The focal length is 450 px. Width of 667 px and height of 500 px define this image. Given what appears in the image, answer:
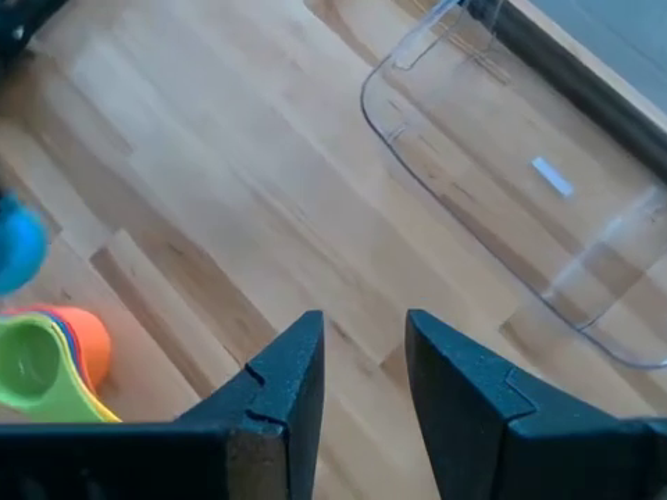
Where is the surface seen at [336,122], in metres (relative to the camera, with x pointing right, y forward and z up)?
(0.003, 0.405, 0.114)

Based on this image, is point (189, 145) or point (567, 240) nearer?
point (567, 240)

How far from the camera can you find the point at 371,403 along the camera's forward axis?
37.3 centimetres

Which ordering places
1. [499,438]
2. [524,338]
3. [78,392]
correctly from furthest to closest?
1. [524,338]
2. [78,392]
3. [499,438]

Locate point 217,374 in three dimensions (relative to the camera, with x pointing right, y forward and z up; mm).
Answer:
(-101, 388, -108)

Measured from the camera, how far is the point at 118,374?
1.302 feet

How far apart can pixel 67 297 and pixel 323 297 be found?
23.9 cm

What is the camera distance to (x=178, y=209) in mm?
410

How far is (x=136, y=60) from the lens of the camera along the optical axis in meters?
0.43

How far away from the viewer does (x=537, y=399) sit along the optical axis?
6.4 cm

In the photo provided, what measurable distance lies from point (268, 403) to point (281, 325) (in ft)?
1.08

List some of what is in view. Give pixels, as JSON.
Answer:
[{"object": "clear basket", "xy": [541, 209]}]

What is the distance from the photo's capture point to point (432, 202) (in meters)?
0.39

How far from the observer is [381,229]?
389 millimetres

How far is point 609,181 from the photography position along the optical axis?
374mm

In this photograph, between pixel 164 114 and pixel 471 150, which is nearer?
pixel 471 150

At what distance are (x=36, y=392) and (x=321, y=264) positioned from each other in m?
0.25

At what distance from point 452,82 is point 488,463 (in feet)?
1.27
